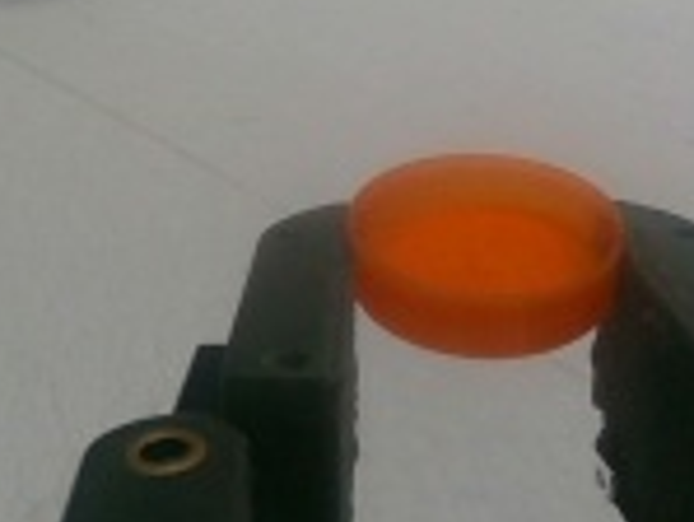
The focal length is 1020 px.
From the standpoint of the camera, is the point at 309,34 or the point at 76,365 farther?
the point at 309,34

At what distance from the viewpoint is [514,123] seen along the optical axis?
0.828 feet

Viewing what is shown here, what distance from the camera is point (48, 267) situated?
0.210 metres

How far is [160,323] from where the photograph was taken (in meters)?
0.200

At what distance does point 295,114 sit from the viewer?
0.826 feet

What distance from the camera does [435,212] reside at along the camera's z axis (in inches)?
3.99

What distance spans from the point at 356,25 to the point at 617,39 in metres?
0.074

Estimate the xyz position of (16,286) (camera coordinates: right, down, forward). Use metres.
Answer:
(-0.066, 0.005, 0.206)

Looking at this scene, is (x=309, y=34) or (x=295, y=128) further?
(x=309, y=34)

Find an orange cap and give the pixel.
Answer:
[486,244]

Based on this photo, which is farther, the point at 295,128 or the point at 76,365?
the point at 295,128

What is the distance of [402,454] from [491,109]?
10.9 cm

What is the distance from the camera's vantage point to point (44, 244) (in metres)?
0.215

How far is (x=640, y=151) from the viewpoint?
0.246m

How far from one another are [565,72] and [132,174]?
118 mm

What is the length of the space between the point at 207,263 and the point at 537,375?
72mm

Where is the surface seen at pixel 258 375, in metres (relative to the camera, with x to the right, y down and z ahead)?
(-0.006, 0.008, 0.074)

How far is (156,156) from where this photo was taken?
0.780ft
